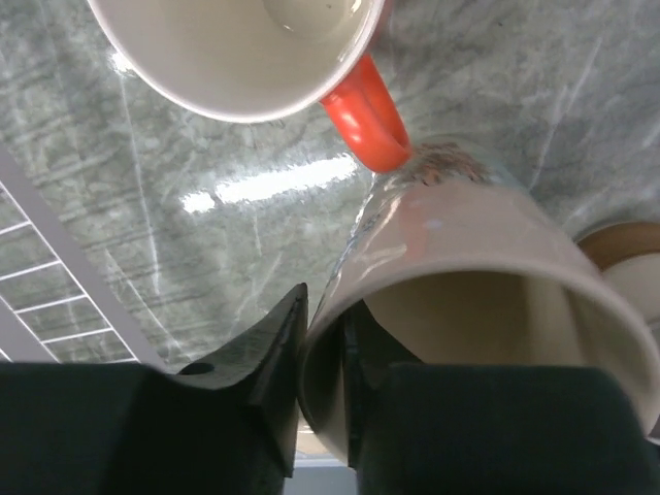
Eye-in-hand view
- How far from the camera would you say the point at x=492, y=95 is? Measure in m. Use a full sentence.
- The z-distance from the camera to the point at x=492, y=95 is 0.195 m.
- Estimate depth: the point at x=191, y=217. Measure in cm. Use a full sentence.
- The point at x=191, y=217 lies at roughly 25.9 cm from the camera.
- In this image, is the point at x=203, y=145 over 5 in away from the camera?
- Yes
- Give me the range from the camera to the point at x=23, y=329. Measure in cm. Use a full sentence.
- In this image, the depth of the point at x=23, y=329 is roughly 19.0 cm.
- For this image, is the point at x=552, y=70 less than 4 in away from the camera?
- No
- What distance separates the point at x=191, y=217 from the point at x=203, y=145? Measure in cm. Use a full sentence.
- The Euclidean distance from the point at x=191, y=217 to the point at x=203, y=145 measures 5.0 cm.
